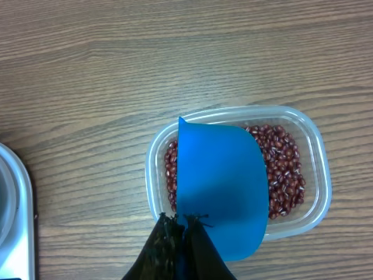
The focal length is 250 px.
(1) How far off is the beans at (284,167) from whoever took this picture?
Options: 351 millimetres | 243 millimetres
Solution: 243 millimetres
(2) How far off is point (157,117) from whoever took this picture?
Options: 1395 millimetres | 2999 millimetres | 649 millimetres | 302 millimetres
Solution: 302 millimetres
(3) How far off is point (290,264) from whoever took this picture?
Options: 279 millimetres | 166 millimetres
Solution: 279 millimetres
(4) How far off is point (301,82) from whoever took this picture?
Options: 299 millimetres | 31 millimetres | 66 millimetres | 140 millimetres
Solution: 299 millimetres
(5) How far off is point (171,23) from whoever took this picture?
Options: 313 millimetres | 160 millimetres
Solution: 313 millimetres
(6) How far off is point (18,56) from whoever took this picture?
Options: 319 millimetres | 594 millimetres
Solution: 319 millimetres
